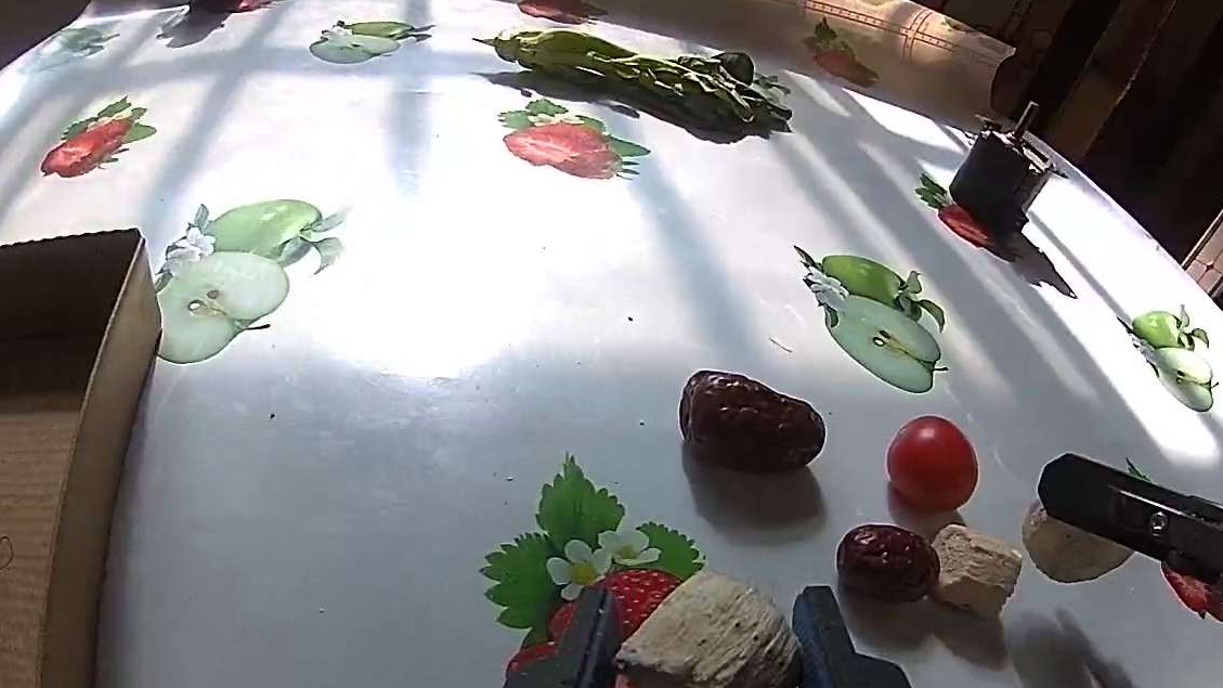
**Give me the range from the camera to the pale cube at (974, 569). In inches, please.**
~7.2 in

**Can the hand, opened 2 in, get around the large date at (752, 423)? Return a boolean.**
True

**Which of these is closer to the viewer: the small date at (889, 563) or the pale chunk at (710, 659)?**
The pale chunk

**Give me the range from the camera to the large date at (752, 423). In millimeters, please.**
~189 mm

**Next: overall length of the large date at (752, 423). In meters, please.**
~0.045 m

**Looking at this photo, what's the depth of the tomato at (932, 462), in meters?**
~0.205 m

